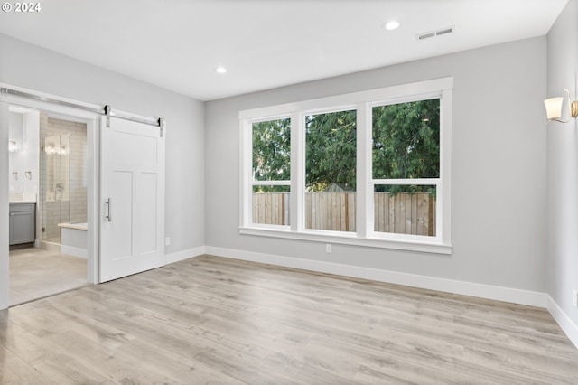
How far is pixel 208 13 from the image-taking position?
2709 mm

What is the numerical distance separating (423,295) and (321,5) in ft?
10.3

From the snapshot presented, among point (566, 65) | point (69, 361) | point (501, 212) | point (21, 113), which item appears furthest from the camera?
point (21, 113)

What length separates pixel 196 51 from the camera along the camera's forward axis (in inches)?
138

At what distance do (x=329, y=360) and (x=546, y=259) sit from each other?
2555mm

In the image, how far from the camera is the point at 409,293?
11.5ft

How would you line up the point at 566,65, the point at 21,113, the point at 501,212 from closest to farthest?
the point at 566,65
the point at 501,212
the point at 21,113

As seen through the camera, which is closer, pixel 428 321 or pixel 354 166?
pixel 428 321

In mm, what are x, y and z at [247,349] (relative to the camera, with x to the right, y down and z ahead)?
(-318, 1186, 2301)

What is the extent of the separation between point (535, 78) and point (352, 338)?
3.18 metres

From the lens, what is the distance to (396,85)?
3.84 metres

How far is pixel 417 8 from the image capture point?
104 inches

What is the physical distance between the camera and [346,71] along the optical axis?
4.08 metres

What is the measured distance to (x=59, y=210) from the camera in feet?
20.9

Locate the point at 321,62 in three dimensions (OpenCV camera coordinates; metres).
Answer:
(0.41, -1.61, 3.78)

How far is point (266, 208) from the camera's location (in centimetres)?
511

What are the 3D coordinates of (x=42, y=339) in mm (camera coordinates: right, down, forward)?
(-1976, 1178, 2441)

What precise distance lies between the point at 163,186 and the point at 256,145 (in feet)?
5.43

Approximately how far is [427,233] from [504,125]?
148cm

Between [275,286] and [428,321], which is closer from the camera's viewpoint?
[428,321]

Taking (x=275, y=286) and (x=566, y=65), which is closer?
(x=566, y=65)

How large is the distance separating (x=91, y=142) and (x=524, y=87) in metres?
5.05

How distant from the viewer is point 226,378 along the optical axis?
1.95m
